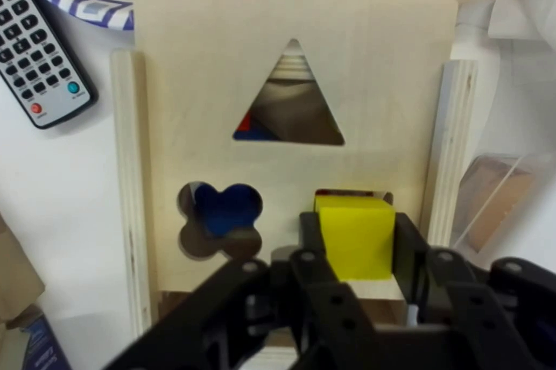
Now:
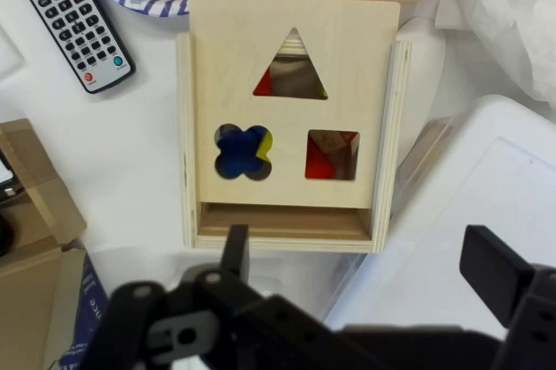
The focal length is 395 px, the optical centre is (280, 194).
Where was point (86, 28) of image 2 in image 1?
[32, 46]
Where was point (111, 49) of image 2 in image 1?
[64, 73]
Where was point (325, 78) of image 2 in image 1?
[341, 115]
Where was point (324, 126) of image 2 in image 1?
[339, 184]
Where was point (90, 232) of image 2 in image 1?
[50, 295]
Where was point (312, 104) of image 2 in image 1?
[321, 151]
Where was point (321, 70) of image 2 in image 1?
[334, 103]
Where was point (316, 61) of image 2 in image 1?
[326, 90]
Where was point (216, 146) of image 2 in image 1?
[179, 213]
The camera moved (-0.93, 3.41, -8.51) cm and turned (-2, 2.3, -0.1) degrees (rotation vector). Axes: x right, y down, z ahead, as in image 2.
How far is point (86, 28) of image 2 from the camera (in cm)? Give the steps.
Same point in image 1: (32, 46)
Lens distortion: small
Corrected for the turn = (32, 46) rotated by (2, -2.3, 0.1) degrees = (6, 25)
Shift in x = 6 - 86 = -80 px
Pixels from centre = 6 - 280 = -274 px
Depth = (focal length * move right - pixels from centre * move ahead) / shift = (395 * (-0.93) - (-274) * (-8.51)) / (-80) = (-367.35 - 2331.74) / (-80) = -2699.09 / (-80) = 33.7 cm
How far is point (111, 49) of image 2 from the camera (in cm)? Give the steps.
Same point in image 1: (64, 73)
Lens distortion: small
Corrected for the turn = (64, 73) rotated by (2, -2.3, 0.1) degrees = (40, 54)
Shift in x = 40 - 111 = -71 px
Pixels from centre = 40 - 280 = -240 px
Depth = (focal length * move right - pixels from centre * move ahead) / shift = (395 * (-0.93) - (-240) * (-8.51)) / (-71) = (-367.35 - 2042.4) / (-71) = -2409.75 / (-71) = 33.9 cm
